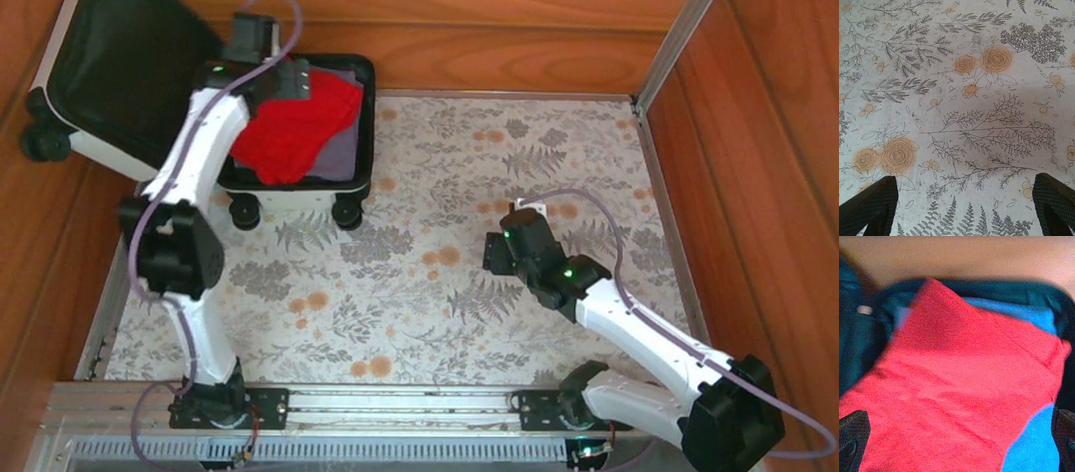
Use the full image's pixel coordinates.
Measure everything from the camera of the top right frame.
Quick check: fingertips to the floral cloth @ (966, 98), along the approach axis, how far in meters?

0.153 metres.

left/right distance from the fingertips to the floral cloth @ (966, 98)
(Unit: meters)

0.003 metres to the right.

